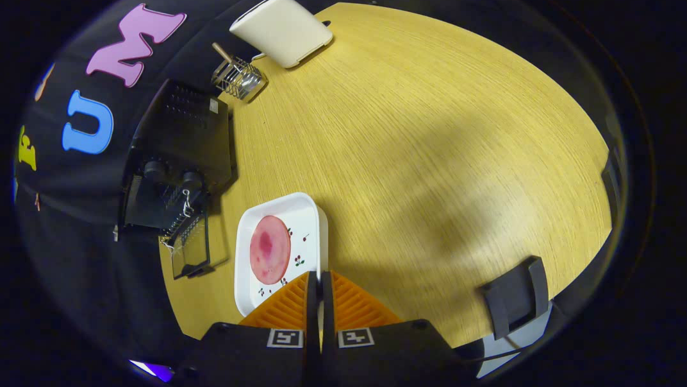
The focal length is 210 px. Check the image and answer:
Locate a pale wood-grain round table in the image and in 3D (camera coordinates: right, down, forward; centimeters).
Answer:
(420, 142), at (7.3, -5.4, 18.3)

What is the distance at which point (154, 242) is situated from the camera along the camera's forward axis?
76.5 cm

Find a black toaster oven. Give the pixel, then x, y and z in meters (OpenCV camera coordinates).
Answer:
[179,154], at (-0.229, -0.063, 0.226)

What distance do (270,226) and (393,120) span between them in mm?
178

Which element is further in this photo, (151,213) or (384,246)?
(151,213)

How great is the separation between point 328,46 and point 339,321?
430 mm

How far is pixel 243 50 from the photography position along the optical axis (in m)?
0.491

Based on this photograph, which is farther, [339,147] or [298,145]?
[298,145]

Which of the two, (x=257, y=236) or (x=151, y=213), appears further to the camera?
(x=151, y=213)

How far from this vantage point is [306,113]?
10.70 inches

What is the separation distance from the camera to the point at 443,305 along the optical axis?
5.44 inches

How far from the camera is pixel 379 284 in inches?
6.79

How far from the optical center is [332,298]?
0.104m

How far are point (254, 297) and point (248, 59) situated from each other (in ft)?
2.568

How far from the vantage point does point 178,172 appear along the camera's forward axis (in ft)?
0.781

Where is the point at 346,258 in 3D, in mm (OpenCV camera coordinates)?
(4, 73, 195)

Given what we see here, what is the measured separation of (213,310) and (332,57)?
0.592 meters

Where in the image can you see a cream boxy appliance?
(282, 29)

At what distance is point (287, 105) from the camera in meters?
0.300

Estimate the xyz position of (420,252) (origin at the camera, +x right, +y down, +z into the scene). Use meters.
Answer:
(0.066, 0.057, 0.162)
